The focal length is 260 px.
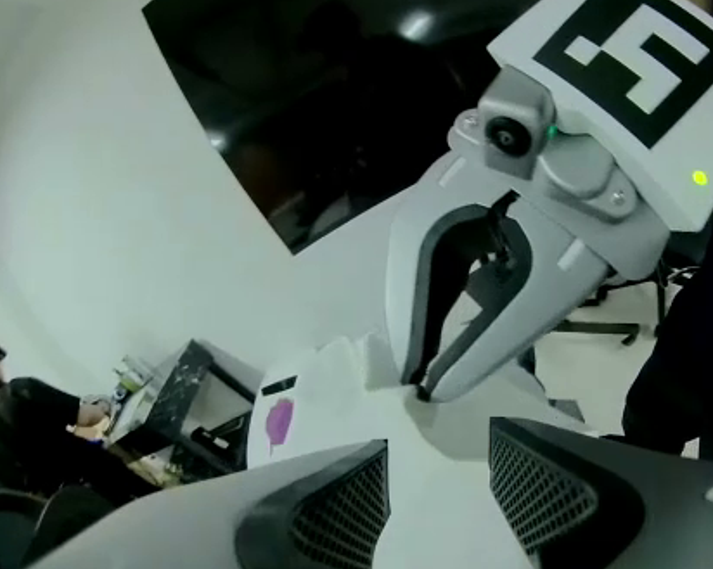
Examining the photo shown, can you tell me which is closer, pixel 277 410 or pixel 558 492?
pixel 558 492

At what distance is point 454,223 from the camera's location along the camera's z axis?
0.12 m

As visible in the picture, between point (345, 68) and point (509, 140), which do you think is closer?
point (509, 140)

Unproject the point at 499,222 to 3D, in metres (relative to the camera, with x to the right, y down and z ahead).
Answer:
(0.067, -0.032, 0.111)

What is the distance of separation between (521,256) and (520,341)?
4.0 cm

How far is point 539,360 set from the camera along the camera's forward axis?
0.97 meters

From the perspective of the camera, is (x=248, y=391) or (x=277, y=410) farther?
(x=248, y=391)

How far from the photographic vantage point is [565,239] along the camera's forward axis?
90mm

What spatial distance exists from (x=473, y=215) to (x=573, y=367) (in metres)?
1.20

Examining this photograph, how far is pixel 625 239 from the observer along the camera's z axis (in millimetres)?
73

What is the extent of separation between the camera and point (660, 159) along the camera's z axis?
0.05 metres

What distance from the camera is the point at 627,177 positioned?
69 mm

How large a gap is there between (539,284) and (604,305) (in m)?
1.42

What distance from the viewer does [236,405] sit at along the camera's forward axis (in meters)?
1.44

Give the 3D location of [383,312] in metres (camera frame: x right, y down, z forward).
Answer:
(0.124, 0.132, 1.243)

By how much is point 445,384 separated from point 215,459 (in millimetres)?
1341

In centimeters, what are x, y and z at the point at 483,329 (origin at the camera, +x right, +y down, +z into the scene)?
(5.6, 2.0, 10.5)

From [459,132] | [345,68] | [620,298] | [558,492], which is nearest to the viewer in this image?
[558,492]

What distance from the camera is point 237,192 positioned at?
98.3cm

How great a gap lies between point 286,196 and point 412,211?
511mm

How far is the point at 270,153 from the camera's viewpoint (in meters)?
0.53

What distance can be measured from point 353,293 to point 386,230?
317 mm

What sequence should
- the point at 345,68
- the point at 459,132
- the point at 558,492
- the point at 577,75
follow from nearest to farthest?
1. the point at 558,492
2. the point at 577,75
3. the point at 459,132
4. the point at 345,68
